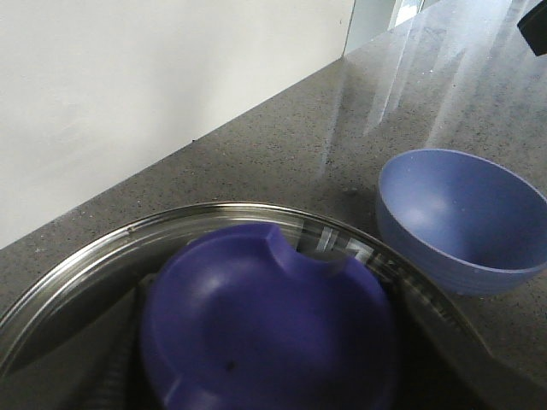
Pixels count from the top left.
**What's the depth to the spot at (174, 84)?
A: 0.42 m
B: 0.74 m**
A

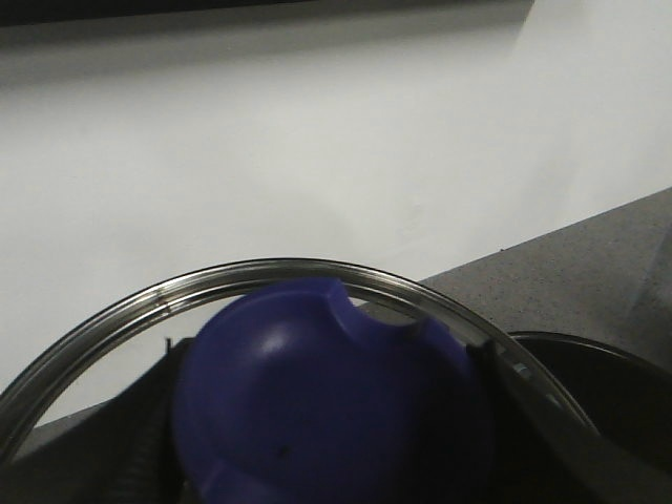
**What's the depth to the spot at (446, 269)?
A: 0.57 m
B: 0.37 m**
A

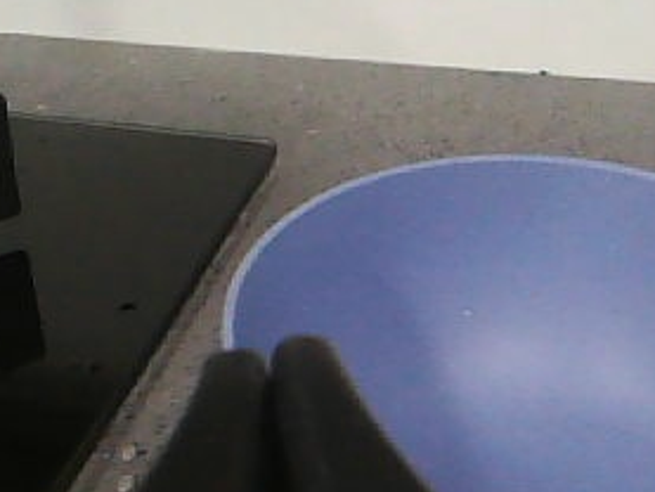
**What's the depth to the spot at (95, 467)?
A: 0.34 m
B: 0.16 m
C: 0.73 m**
A

